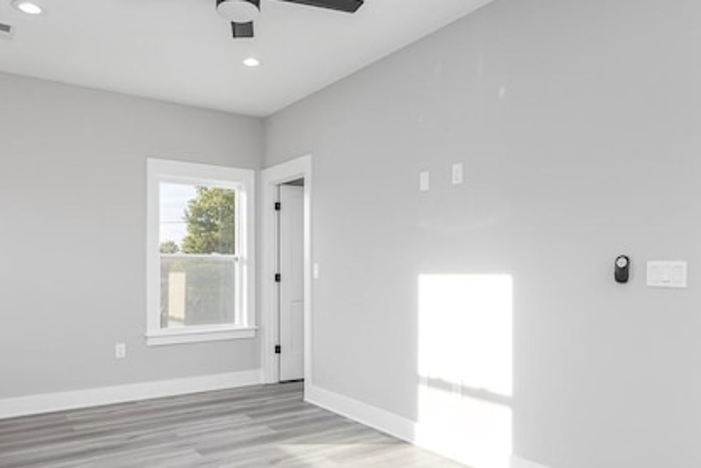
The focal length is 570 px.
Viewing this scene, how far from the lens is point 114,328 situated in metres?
4.83

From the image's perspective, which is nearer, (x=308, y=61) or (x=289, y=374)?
(x=308, y=61)

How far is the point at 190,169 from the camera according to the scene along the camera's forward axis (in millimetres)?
5303

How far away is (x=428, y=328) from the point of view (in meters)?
3.72

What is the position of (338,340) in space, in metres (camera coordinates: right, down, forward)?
(-0.10, 0.88, 4.59)

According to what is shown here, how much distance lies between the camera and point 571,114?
2.91 m

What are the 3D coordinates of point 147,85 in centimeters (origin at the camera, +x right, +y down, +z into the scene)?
(-170, -124, 478)

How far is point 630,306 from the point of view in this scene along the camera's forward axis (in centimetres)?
261

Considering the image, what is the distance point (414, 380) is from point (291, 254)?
2.37 meters

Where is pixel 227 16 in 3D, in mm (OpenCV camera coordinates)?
(-590, -1033, 2745)

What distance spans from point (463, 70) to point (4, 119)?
3.54m

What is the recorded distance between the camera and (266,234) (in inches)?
223

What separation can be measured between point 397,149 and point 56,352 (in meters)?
3.21

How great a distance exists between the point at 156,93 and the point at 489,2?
2988mm

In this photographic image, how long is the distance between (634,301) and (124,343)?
4.04m

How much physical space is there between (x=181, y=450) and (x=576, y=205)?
2787mm

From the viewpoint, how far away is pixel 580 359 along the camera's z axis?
2790 millimetres

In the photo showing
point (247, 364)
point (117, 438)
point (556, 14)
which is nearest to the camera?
point (556, 14)

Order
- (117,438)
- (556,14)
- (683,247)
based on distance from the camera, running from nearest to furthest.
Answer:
(683,247)
(556,14)
(117,438)

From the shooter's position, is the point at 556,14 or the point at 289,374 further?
the point at 289,374

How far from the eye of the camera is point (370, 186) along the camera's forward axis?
429 centimetres

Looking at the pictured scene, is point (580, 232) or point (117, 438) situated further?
point (117, 438)

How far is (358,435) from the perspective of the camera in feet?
12.9
